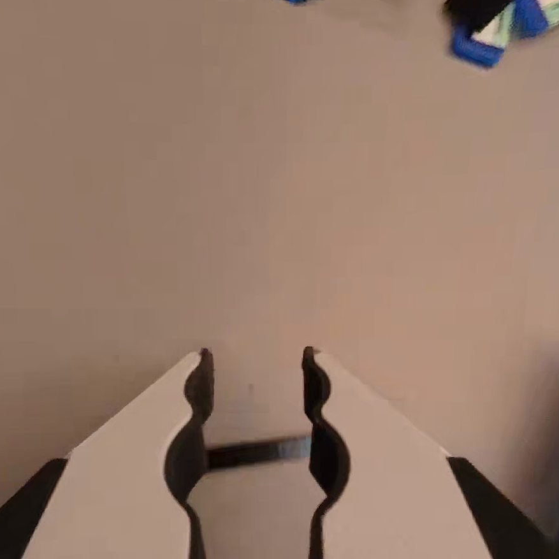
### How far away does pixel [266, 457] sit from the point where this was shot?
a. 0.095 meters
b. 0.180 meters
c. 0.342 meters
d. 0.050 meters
b. 0.180 meters

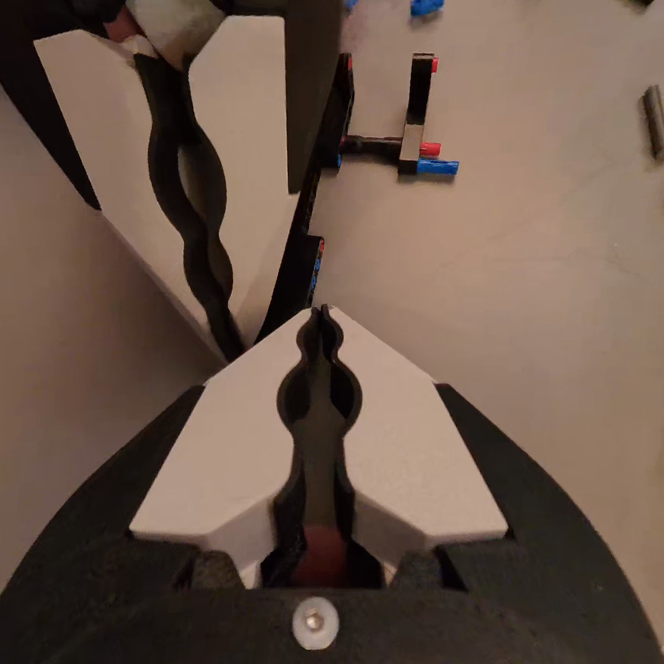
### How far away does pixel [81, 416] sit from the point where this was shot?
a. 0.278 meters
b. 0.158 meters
b. 0.158 meters

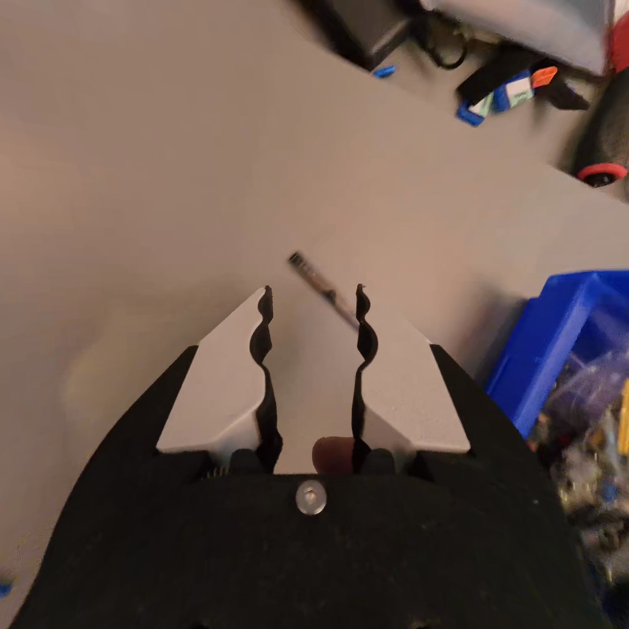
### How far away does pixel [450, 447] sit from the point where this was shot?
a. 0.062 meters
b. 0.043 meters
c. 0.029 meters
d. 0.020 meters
a. 0.062 meters

